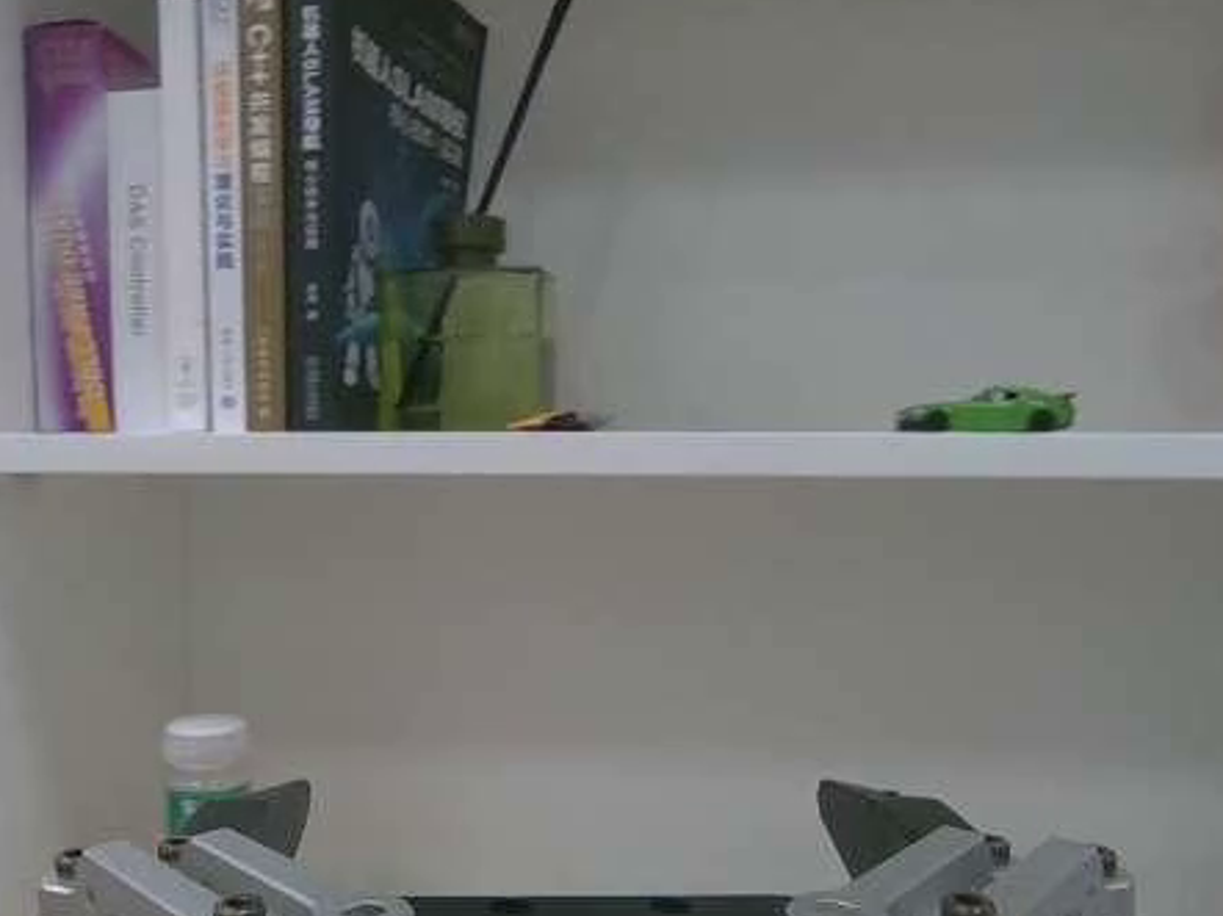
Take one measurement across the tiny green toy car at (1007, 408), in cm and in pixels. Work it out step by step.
Actual size ≈ 7.7 cm
Edges: (908, 408), (1074, 408)
Size in pixels = 1074 − 908 = 166 px
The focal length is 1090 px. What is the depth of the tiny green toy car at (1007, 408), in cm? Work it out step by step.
Depth = focal length × actual size / size in pixels = 1090 × 7.7 / 166 = 50.6 cm
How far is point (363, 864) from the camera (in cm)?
74.6
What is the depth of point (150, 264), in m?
0.540
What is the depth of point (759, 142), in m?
0.670
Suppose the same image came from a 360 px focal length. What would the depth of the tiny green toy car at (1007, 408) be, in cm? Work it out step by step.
Depth = focal length × actual size / size in pixels = 360 × 7.7 / 166 = 16.7 cm
